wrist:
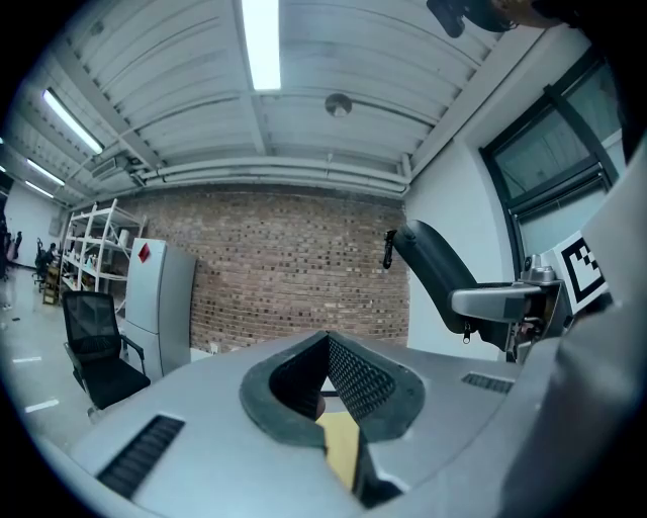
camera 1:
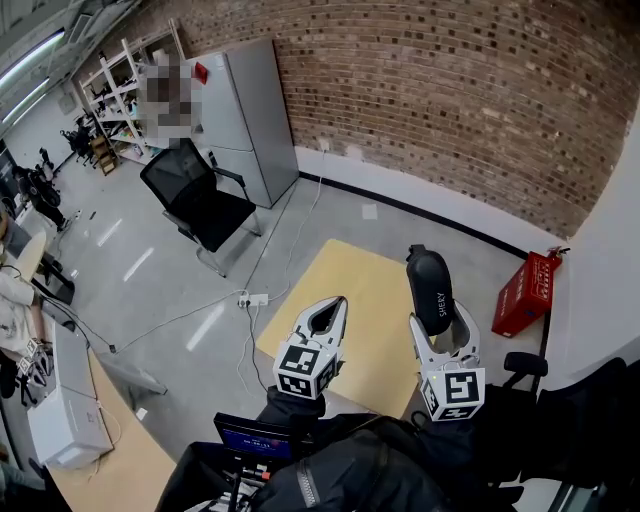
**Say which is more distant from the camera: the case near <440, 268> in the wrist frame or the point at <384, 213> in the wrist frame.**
The point at <384, 213> in the wrist frame

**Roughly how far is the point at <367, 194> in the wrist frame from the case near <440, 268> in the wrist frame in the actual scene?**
6.7 ft

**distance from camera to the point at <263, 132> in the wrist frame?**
4.1 ft

